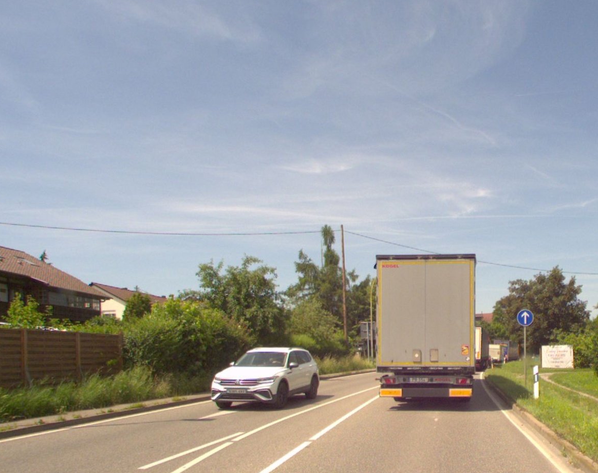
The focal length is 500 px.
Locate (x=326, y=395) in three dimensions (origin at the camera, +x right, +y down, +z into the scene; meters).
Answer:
(0.93, 5.38, 17.08)

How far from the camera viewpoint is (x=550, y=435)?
6970 millimetres

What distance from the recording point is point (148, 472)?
6.67 meters

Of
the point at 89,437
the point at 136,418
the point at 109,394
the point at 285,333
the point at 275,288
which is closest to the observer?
the point at 89,437

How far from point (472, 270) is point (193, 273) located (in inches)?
661

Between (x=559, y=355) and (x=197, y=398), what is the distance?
97.0 ft

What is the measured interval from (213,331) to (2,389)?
8.98 metres

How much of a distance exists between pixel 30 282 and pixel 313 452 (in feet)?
120

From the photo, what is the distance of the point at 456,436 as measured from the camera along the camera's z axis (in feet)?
26.1

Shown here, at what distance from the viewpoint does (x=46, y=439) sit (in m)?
9.73

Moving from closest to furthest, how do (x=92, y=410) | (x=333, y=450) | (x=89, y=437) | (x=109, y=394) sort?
(x=333, y=450) < (x=89, y=437) < (x=92, y=410) < (x=109, y=394)

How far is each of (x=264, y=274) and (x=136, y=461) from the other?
1954 centimetres

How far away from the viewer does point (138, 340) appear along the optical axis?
1738 cm

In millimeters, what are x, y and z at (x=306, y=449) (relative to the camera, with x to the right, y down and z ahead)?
(95, 3207, 7497)

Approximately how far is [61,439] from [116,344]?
7.70 metres

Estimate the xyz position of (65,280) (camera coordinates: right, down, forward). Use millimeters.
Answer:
(-17109, 3807, 44122)

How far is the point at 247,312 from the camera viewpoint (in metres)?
25.2

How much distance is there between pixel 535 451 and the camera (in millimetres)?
6474

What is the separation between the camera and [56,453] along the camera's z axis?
27.3 feet

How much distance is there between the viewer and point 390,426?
31.2ft

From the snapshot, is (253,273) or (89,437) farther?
(253,273)

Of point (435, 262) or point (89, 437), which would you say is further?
point (435, 262)

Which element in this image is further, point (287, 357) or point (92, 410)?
point (287, 357)
